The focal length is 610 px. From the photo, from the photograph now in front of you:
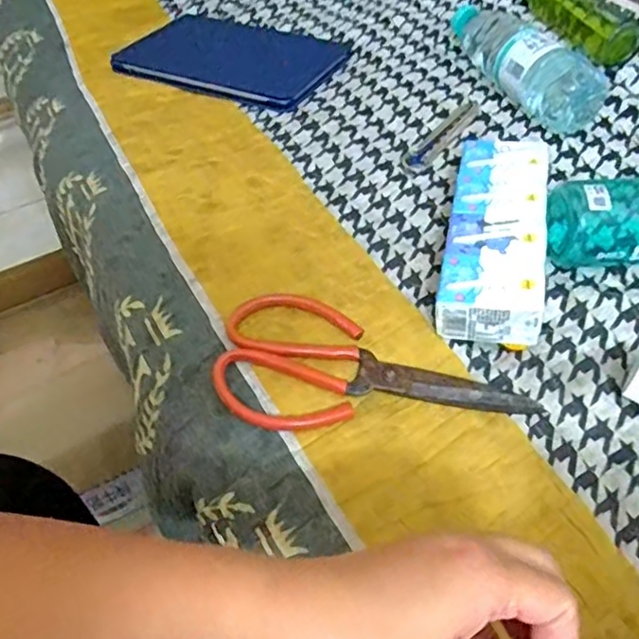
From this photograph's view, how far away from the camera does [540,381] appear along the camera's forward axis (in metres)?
0.45

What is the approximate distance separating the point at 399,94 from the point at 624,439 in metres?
0.43

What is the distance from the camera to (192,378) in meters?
0.45

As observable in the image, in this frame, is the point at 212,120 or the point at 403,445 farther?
the point at 212,120

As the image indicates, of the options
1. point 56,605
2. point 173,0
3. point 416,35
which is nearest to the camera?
point 56,605

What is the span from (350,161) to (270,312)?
207 millimetres

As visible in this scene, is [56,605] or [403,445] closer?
[56,605]

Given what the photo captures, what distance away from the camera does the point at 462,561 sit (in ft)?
0.78

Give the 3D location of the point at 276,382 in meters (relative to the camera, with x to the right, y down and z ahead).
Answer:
(-0.031, 0.046, 0.441)

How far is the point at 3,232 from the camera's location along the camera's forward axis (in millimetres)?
1165

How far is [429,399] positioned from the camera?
43.3cm

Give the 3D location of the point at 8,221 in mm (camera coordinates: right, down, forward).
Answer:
(-606, -192, 1182)

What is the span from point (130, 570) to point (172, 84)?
1.986 ft

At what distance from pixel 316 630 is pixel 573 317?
352mm

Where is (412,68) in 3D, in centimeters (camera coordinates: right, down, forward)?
(10.7, -28.9, 71.2)

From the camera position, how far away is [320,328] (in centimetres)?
46.5

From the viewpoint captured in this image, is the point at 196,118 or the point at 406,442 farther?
the point at 196,118

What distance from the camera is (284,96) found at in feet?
2.22

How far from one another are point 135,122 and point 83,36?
11.38 inches

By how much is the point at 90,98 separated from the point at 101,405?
1.176ft

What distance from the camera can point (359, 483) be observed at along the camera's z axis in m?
0.40

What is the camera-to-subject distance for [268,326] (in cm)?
46.5

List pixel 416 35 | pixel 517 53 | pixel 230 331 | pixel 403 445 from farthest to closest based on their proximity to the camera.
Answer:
pixel 416 35, pixel 517 53, pixel 230 331, pixel 403 445
